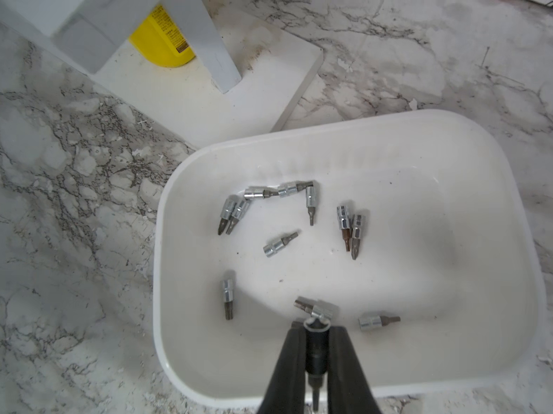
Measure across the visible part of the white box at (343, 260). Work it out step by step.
True size ≈ 24.7 cm
Edge pixels: (153, 282), (532, 239)
Apparent size = sqrt((532 - 153)^2 + (282 - 239)^2) = 381 px
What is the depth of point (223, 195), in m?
0.230
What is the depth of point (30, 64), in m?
0.292
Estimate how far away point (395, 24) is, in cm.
26.1
